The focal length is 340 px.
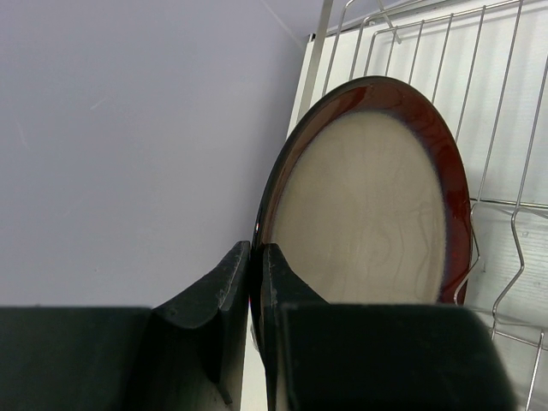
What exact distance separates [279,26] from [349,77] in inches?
6.27

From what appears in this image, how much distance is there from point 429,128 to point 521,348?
0.201 m

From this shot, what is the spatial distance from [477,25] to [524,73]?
0.260 ft

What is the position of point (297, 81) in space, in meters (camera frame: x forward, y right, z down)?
(0.557, 0.045, -0.215)

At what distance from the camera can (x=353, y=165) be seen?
0.199 meters

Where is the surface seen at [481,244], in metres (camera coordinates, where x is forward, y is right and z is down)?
(0.311, 0.198, 0.031)

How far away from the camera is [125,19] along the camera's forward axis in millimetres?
360

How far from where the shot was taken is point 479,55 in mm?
342

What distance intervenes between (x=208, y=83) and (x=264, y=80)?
10.4cm

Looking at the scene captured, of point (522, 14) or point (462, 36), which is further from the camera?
point (462, 36)

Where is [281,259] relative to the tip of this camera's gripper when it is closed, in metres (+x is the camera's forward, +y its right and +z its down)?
(-0.031, 0.009, 0.000)

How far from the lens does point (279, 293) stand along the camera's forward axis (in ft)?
0.290

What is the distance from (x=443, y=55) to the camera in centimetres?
36.3

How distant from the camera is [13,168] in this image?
31.0cm

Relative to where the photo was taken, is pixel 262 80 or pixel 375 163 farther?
pixel 262 80

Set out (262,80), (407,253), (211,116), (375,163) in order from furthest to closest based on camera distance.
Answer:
(262,80)
(211,116)
(407,253)
(375,163)

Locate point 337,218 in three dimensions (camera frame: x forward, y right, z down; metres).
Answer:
(0.194, 0.039, 0.005)

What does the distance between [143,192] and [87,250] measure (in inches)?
3.53

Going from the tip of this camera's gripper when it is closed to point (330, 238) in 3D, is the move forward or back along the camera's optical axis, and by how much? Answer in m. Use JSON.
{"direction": "forward", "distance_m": 0.041}

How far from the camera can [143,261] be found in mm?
415

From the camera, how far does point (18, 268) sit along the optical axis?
32.4 cm

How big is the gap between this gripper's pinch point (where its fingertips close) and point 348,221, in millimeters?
72

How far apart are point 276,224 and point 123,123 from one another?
28.8 centimetres

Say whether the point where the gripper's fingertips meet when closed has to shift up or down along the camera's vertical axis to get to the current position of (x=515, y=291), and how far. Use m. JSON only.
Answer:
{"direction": "down", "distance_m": 0.053}

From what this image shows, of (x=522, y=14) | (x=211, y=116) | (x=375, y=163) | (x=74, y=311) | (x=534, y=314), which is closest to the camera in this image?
(x=74, y=311)

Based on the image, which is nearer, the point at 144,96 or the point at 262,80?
the point at 144,96

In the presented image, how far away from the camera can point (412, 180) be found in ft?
0.767
